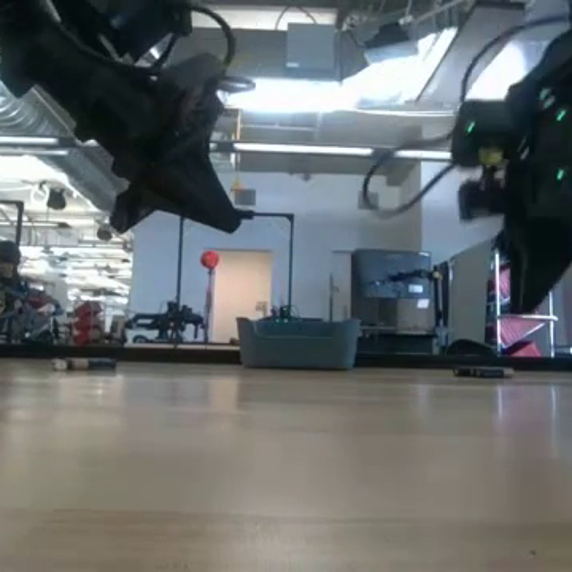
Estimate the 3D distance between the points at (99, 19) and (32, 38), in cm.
5.2
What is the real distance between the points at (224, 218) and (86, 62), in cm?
15.5
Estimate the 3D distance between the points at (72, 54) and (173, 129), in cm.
9.6
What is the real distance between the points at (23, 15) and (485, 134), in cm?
43.5
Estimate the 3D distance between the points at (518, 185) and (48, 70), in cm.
42.3
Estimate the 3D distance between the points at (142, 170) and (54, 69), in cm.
9.6
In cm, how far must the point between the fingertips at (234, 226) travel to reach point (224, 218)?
1.3
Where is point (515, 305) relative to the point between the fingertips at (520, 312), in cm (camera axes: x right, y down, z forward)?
0.4, -0.5, 1.9
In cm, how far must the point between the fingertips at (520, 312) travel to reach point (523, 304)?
2.4
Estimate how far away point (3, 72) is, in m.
0.394
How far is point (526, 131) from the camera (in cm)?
54.5
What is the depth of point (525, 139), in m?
0.546
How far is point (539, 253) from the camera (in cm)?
48.0
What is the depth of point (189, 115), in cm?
40.4
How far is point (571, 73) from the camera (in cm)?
49.4
